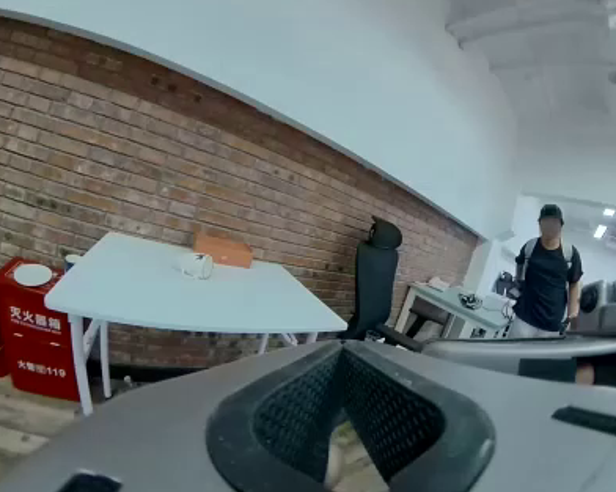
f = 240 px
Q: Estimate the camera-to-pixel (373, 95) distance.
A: 1.088 m
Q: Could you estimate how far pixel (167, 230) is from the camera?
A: 0.954 m
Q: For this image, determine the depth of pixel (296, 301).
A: 0.831 m
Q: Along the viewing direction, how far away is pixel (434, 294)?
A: 1.712 m
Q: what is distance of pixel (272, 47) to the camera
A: 0.804 m
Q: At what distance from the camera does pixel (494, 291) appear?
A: 2.680 m
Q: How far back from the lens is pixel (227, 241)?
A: 1.062 m
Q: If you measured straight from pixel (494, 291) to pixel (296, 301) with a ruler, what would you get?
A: 3.205 m
